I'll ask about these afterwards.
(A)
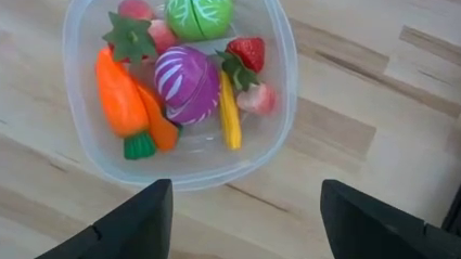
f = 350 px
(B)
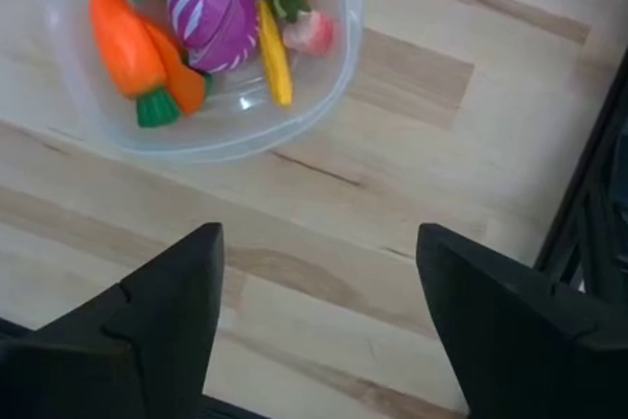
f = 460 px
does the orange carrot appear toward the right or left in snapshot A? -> left
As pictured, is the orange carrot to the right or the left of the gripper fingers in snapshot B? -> left
